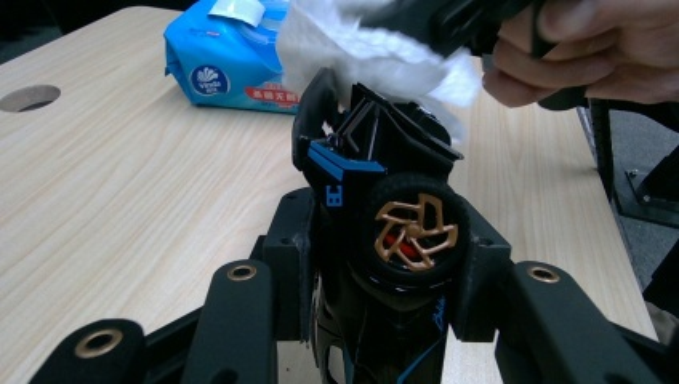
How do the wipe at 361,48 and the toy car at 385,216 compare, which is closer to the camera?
toy car
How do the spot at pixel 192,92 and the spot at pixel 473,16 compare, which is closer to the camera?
spot at pixel 473,16
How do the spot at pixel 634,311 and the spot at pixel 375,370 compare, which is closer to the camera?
spot at pixel 375,370
